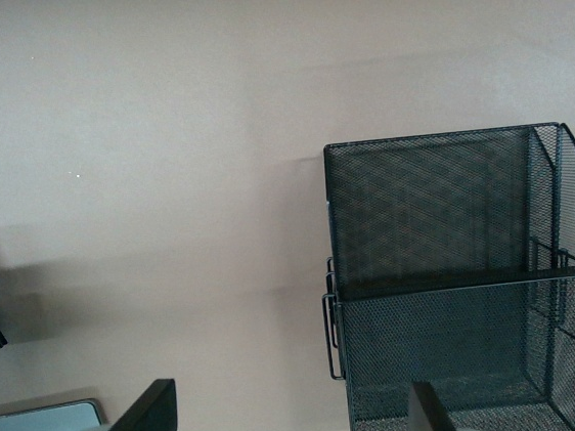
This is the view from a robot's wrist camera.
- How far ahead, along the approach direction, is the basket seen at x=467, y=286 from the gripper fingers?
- 18cm
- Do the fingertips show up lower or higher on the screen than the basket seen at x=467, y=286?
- lower
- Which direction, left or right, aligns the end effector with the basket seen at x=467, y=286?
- right
